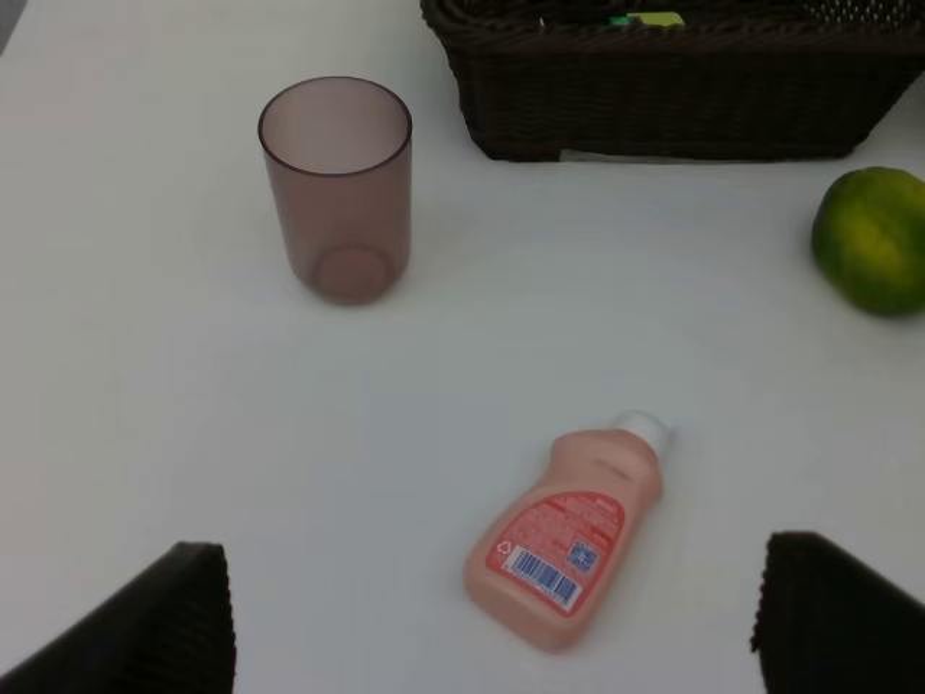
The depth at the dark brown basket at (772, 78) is 47.3 centimeters.
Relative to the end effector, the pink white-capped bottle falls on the right.
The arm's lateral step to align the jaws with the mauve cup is 6.8 centimeters left.
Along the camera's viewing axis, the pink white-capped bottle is 35.3 centimeters out.
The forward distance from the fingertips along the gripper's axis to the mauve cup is 34.4 centimeters.
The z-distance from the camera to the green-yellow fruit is 45.0 centimeters.
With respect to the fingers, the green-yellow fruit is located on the right.
